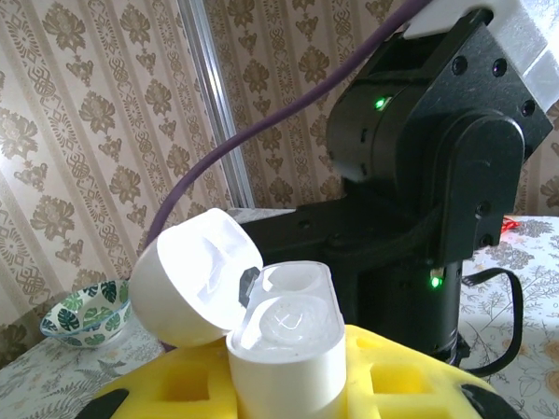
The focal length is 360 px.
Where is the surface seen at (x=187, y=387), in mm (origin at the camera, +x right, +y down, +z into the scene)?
(-18, 34, 69)

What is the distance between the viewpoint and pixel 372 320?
0.176m

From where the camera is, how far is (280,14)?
71.5 cm

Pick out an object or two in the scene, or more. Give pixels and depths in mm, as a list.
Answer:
- white charging case (286, 353): 56 mm
- lid (197, 287): 61 mm

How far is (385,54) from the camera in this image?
0.535 ft

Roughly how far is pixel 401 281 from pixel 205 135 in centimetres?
76.6

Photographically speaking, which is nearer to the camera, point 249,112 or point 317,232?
point 317,232

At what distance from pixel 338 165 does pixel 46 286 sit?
574 mm

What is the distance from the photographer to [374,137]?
0.479ft

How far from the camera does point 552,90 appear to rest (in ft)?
0.477

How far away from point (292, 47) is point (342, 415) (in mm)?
761

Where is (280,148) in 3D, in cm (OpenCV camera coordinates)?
(0.3, -14.1, 84.7)

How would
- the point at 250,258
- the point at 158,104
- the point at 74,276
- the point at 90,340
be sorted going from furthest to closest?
the point at 158,104 → the point at 74,276 → the point at 90,340 → the point at 250,258

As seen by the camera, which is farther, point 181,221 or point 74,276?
point 181,221

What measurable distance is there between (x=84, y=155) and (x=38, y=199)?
4.10 inches

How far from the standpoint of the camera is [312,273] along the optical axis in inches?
3.43

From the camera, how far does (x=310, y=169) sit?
2.722 ft

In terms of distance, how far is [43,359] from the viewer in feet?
1.668
